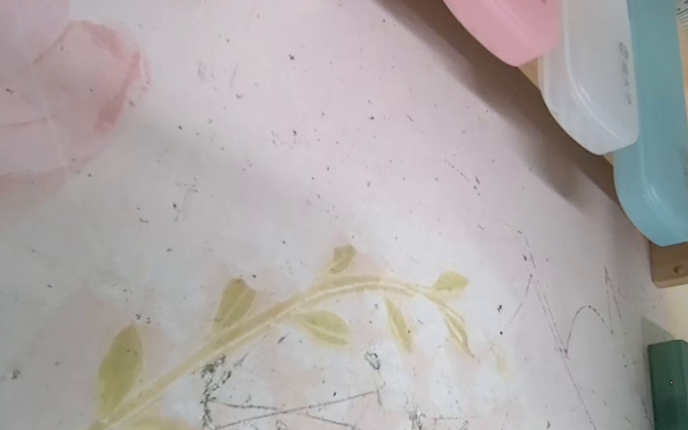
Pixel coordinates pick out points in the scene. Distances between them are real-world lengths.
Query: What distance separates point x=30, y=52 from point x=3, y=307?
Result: 0.079 meters
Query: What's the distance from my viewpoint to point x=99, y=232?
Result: 0.188 meters
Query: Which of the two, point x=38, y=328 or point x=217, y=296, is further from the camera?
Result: Point x=217, y=296
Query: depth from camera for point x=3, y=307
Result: 0.166 meters
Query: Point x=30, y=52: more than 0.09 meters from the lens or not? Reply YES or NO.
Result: YES
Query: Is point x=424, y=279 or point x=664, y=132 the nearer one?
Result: Point x=424, y=279
